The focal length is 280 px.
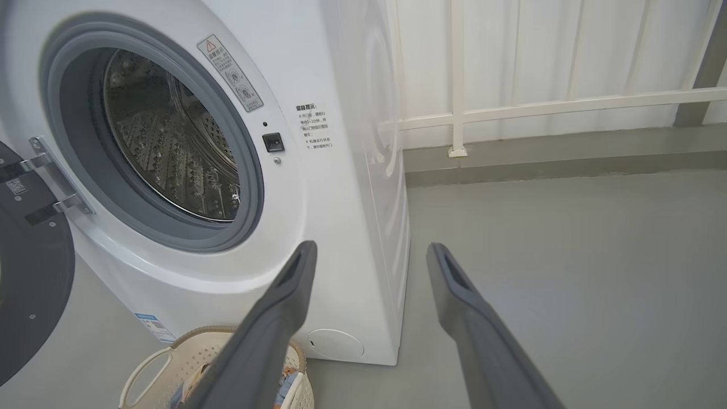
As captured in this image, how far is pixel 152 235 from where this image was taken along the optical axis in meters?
0.461

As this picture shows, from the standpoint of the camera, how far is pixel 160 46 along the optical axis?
28.6 cm

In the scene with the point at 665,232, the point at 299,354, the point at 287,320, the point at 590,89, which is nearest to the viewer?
the point at 287,320

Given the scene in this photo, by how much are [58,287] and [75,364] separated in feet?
1.395

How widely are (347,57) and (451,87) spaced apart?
0.849 m

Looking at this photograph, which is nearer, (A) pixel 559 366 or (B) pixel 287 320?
(B) pixel 287 320

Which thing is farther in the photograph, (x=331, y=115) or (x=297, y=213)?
(x=297, y=213)

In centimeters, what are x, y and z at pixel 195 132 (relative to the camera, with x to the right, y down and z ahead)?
(-39.7, -17.2, 66.1)

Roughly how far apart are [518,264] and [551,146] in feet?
1.983

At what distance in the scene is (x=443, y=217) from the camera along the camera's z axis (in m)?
0.916

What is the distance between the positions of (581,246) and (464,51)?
2.344 ft

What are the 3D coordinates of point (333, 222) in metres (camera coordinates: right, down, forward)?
(-0.036, 0.023, 0.351)

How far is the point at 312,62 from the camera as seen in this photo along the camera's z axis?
0.254m

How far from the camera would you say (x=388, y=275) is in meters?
0.451

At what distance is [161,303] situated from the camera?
0.552 meters

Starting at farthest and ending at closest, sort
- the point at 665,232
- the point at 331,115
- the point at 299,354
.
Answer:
the point at 665,232 → the point at 299,354 → the point at 331,115

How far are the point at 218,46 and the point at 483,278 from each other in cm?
67.8

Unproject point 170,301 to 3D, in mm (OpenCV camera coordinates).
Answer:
(-372, 189, 538)

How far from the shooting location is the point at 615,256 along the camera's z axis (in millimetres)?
649

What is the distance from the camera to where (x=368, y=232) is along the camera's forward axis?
0.351 metres

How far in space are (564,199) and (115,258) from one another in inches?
45.73

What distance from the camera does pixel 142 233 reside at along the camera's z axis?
0.460m

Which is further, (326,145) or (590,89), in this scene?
(590,89)
